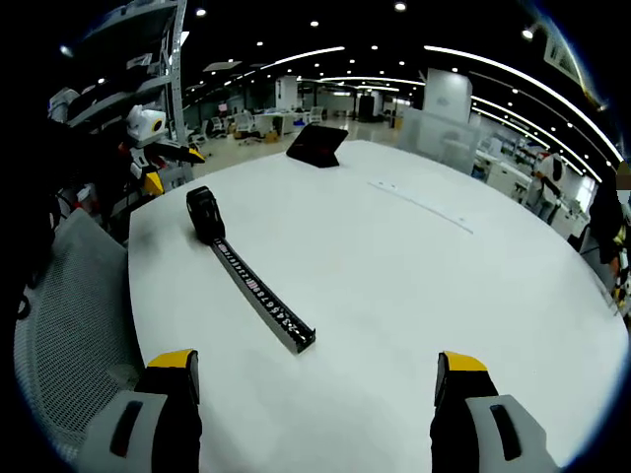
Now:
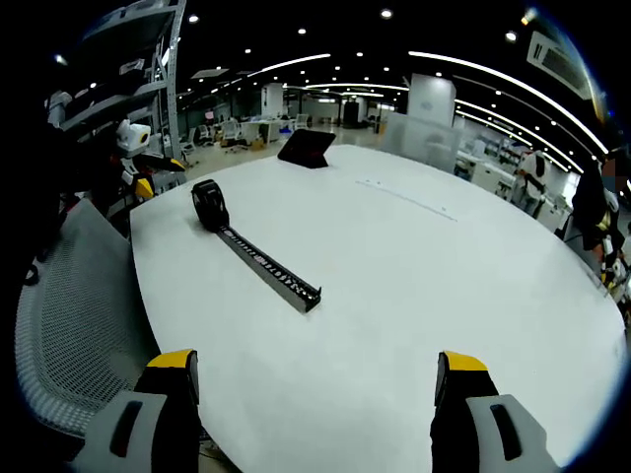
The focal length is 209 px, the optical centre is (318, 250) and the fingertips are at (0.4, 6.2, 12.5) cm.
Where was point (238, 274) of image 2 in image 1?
[230, 292]
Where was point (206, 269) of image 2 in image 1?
[199, 283]
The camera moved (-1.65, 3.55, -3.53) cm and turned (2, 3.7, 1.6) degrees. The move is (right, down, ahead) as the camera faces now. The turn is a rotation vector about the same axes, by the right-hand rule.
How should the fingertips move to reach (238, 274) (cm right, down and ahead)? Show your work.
Same point in image 1: (230, 292)
Lens distortion: too large to triangulate
Estimated depth ≈ 25.4 cm
Right of the camera ≈ -10.3 cm
Down from the camera ≈ 3.1 cm
From the fingertips = (right, down, depth) − fingertips = (-10.3, 3.1, 25.4) − (0.4, 6.2, 12.5) = (-10.7, -3.1, 12.9) cm
If I closed now, would that point be between the fingertips? no
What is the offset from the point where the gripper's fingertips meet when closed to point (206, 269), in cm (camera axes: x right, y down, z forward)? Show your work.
Same point in image 1: (199, 283)
Lens distortion: too large to triangulate
Estimated depth ≈ 25.9 cm
Right of the camera ≈ -15.4 cm
Down from the camera ≈ 2.7 cm
From the fingertips = (right, down, depth) − fingertips = (-15.4, 2.7, 25.9) − (0.4, 6.2, 12.5) = (-15.8, -3.5, 13.4) cm
If I closed now, would that point be between the fingertips? no
